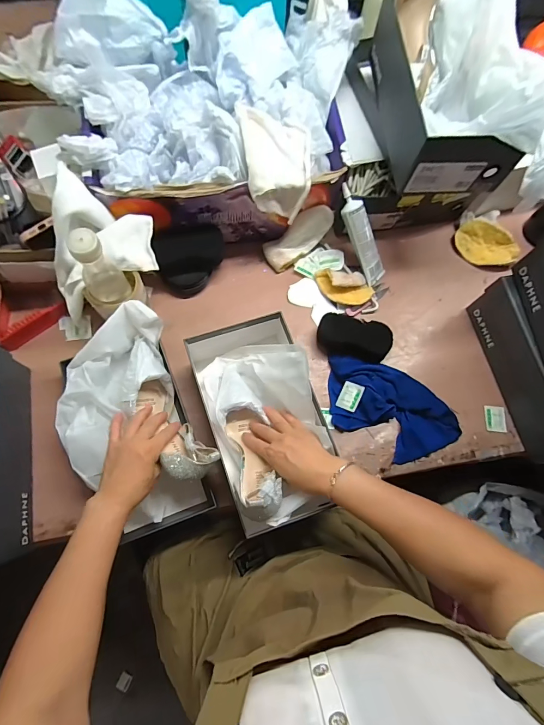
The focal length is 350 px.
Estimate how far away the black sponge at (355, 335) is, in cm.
61.0
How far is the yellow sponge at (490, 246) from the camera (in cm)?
66.0
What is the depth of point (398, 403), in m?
0.561
